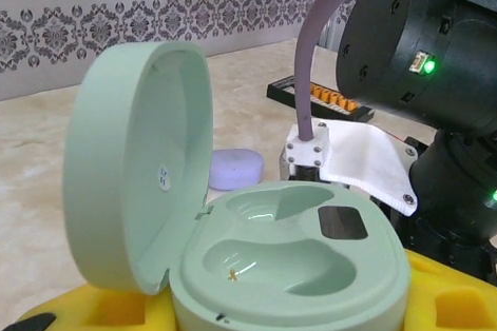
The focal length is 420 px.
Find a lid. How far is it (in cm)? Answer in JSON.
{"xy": [135, 86], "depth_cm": 5.4}
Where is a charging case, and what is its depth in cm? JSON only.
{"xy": [285, 273], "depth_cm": 7.0}
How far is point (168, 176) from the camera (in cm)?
8.7
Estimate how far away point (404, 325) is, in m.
0.062
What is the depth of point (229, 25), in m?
0.745
